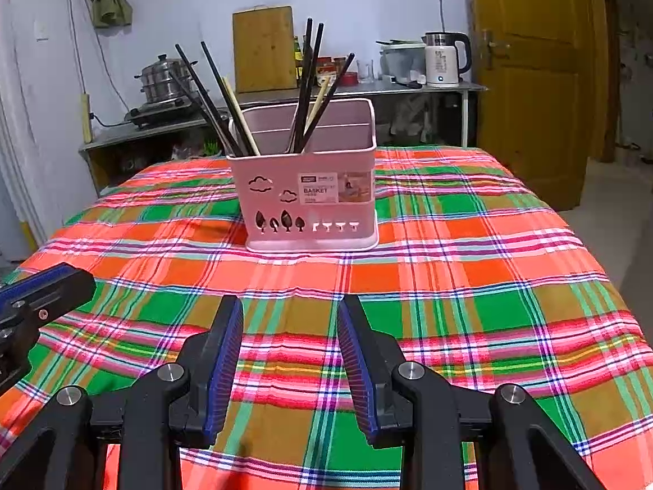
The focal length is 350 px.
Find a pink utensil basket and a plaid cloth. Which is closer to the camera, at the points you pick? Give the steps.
Pink utensil basket: pixel (310, 200), depth ≈ 34.5 cm
Plaid cloth: pixel (484, 284), depth ≈ 26.8 cm
Depths: 26.8 < 34.5
Answer: plaid cloth
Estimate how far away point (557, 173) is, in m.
1.498
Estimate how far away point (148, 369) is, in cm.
24.3
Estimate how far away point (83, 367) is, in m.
0.242
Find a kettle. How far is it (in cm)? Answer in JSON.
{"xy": [444, 71], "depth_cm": 123.1}
